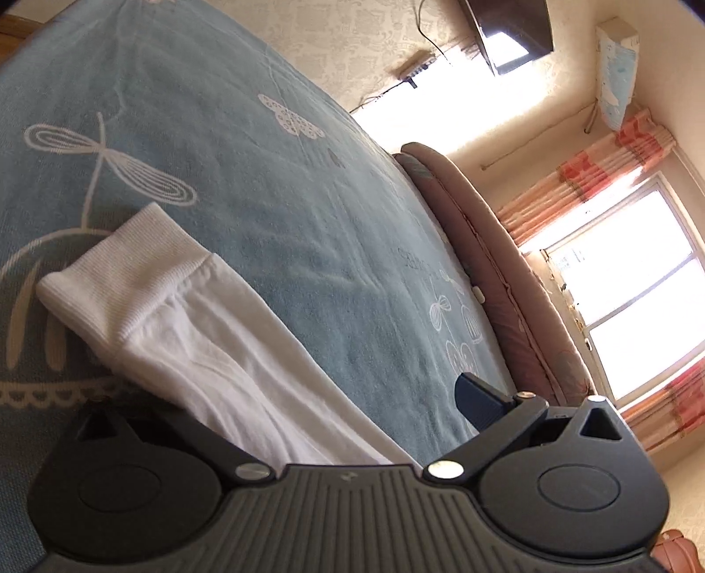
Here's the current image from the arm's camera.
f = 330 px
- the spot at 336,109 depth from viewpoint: 65 cm
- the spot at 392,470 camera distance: 6 cm
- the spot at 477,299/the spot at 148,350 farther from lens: the spot at 477,299
